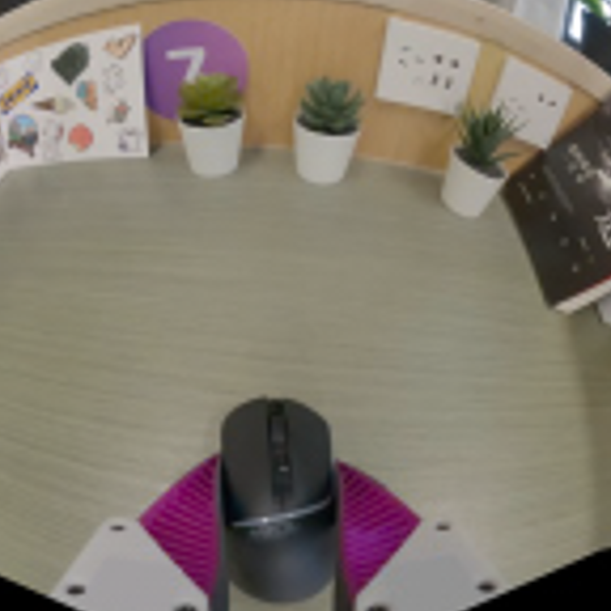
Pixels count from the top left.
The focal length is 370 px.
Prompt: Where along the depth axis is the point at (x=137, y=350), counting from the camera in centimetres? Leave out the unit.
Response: 22.1

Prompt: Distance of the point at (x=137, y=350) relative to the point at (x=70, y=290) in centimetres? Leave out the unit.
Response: 8.3

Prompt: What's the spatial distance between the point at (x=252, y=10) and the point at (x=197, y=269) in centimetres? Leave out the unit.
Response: 23.0

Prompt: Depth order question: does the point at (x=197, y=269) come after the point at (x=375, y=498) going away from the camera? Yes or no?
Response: Yes

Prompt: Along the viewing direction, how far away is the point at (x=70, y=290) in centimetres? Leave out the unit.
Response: 24.0

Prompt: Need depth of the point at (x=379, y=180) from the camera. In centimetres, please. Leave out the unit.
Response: 34.8

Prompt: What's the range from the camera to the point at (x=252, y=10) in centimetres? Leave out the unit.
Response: 23.6

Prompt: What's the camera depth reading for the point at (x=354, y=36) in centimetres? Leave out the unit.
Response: 25.5

